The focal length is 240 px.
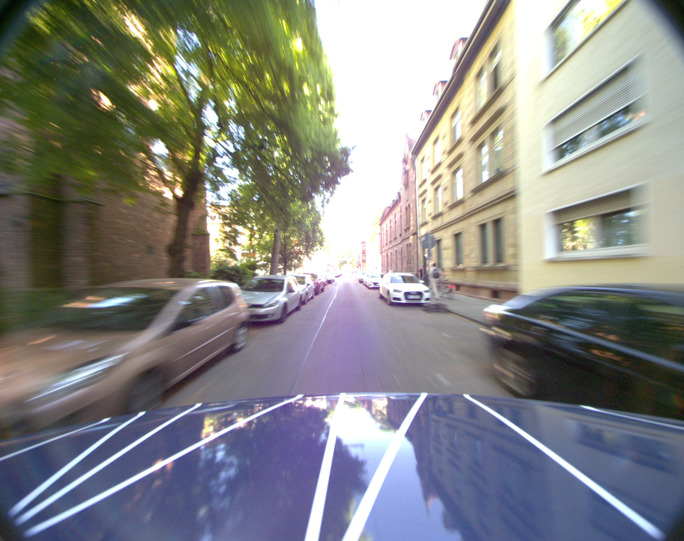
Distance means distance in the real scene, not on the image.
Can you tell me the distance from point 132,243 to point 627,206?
71.7 ft

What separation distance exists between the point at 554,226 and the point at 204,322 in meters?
9.46

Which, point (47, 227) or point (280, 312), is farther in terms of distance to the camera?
point (47, 227)

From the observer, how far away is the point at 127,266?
1469cm

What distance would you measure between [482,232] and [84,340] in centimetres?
1281

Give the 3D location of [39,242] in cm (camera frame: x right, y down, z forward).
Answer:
(-1325, -133, 1048)

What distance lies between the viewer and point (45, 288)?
10670 mm

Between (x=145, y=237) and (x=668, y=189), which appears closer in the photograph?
(x=668, y=189)

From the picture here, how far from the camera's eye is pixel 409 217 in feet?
75.5

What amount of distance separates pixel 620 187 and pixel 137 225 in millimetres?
21888

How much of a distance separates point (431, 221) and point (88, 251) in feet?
64.4

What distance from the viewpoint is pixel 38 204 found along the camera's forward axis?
1046 centimetres

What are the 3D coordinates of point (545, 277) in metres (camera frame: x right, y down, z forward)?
(6.25, 0.13, 7.45)

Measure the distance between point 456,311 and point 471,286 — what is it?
3.29 m

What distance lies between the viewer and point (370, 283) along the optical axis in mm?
20806

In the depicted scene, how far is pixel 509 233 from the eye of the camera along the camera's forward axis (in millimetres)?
8954

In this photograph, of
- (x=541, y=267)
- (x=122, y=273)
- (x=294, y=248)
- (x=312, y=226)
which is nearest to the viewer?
(x=541, y=267)

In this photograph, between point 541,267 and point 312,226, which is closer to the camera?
point 541,267

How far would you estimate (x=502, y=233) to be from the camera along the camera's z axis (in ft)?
32.1

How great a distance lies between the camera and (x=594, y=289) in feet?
19.5

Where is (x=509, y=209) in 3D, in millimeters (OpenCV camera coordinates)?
(6213, -2370, 8997)

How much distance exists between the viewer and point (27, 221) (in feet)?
33.1

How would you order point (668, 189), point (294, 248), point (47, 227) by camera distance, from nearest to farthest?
point (668, 189), point (47, 227), point (294, 248)
